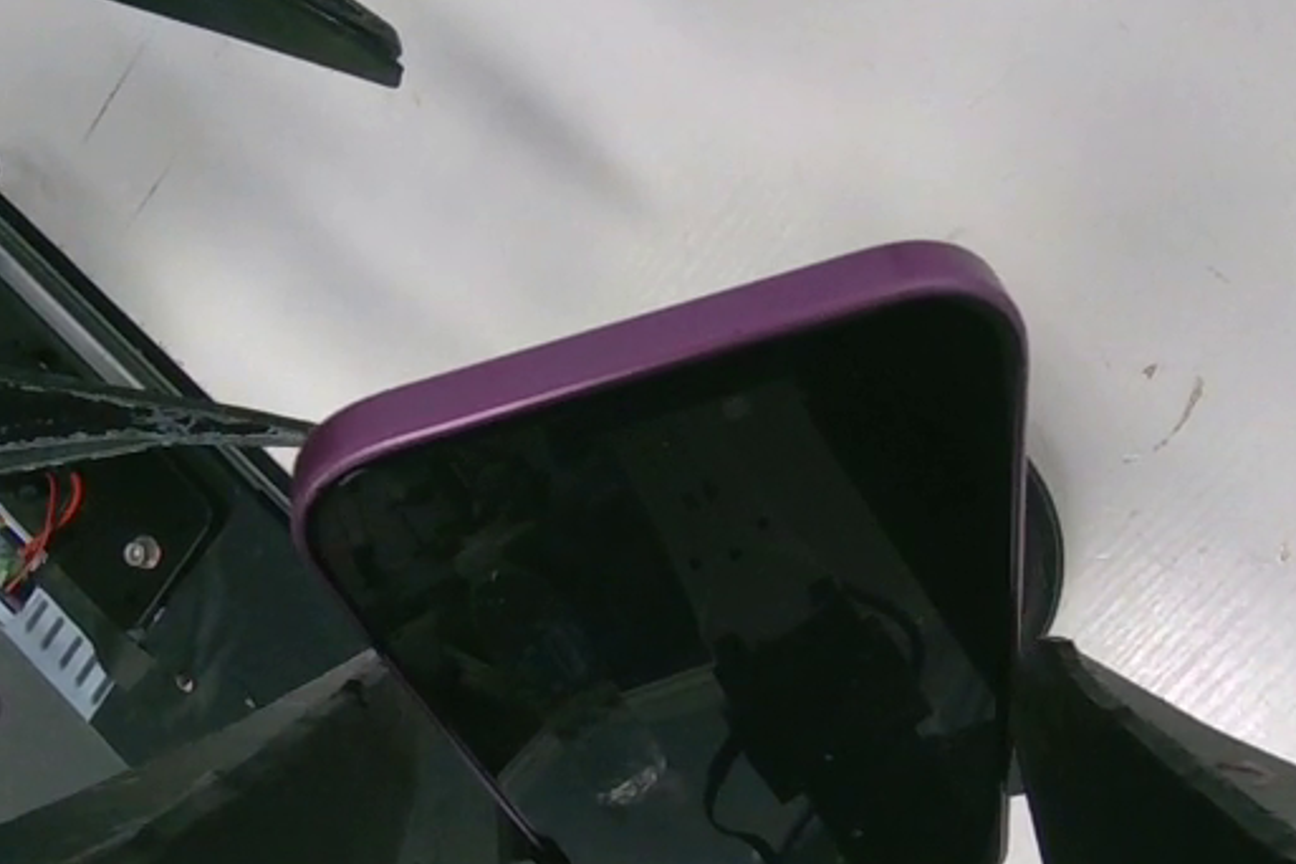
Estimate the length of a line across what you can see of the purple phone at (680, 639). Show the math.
Actual span ≈ 7.0 cm
Opposite edges: (434, 713), (1020, 539)
Apparent span = √((1020 − 434)² + (713 − 539)²) = 611 px
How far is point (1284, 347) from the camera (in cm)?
33.5
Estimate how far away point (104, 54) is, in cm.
44.1
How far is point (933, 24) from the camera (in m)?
0.357
